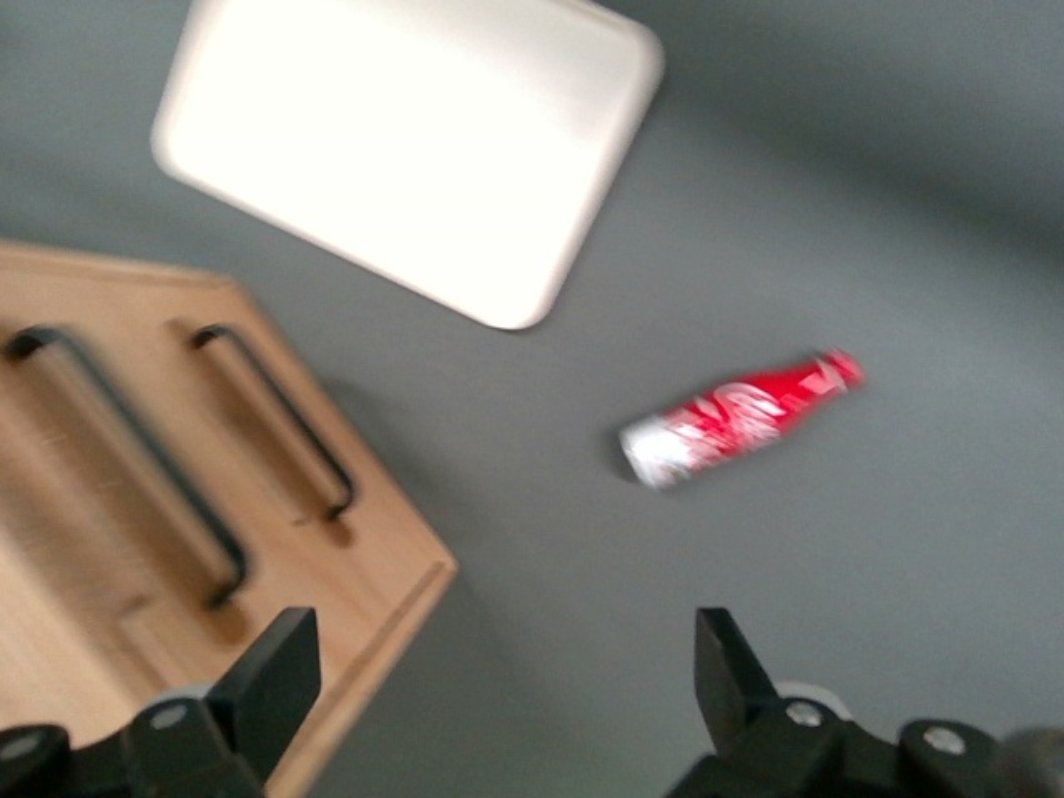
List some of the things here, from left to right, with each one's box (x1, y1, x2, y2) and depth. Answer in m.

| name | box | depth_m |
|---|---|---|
| wooden drawer cabinet | [0, 244, 456, 796] | 0.336 |
| white tray | [153, 0, 662, 329] | 0.540 |
| red bottle | [620, 351, 864, 489] | 0.511 |

